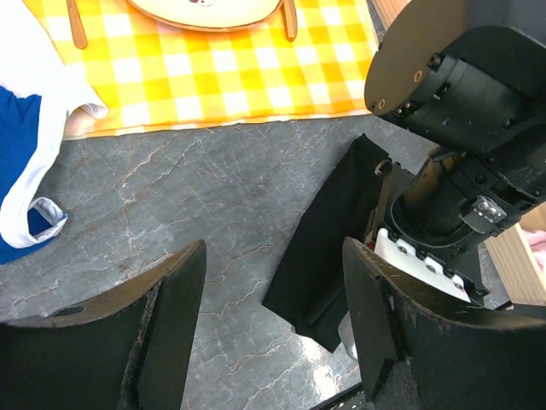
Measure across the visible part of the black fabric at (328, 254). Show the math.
Physical span ≈ 22.4 cm
Edge pixels: (296, 332), (375, 145)
Span in the image = sqrt((375 - 296)^2 + (332 - 145)^2) = 203 px
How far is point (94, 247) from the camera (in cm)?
29.6
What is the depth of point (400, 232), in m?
0.20
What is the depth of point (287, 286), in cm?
33.2
